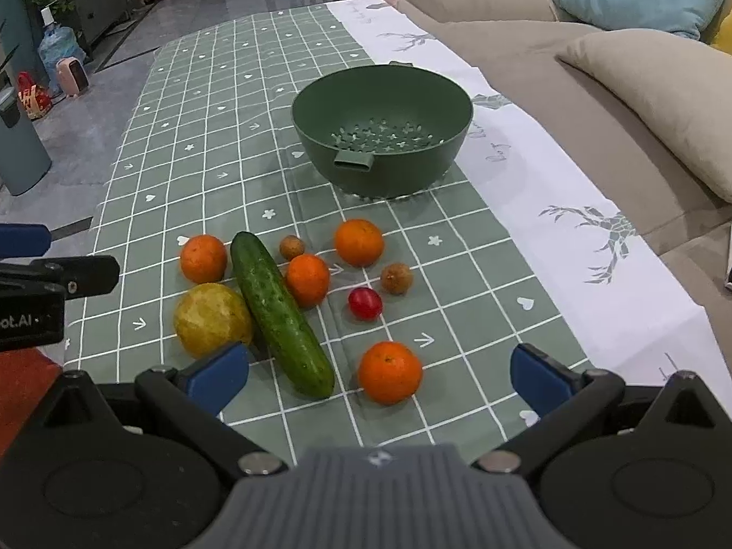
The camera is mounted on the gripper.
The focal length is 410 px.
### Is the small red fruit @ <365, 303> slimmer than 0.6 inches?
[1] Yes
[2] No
2

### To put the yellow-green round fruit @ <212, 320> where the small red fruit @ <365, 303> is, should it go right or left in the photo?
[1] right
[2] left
1

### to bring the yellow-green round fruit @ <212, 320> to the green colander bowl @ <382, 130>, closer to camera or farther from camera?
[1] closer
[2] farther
2

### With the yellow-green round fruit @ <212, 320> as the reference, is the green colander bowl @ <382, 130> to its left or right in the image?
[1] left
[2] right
2

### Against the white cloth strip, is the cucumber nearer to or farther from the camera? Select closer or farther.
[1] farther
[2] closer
2

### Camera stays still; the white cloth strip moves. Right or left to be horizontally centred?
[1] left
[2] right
1

